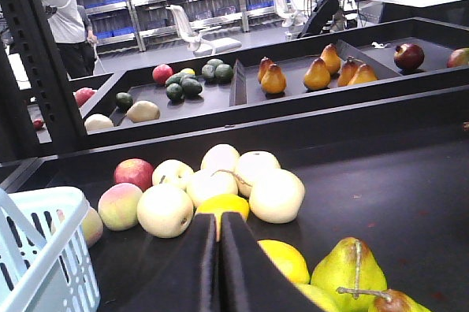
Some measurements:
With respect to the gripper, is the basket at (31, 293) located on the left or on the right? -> left
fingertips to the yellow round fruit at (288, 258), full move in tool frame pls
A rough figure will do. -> right: 84 mm, down: 206 mm, forward: 260 mm
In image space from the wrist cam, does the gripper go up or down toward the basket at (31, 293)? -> down
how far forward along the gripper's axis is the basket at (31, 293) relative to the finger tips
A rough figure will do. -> about 165 mm
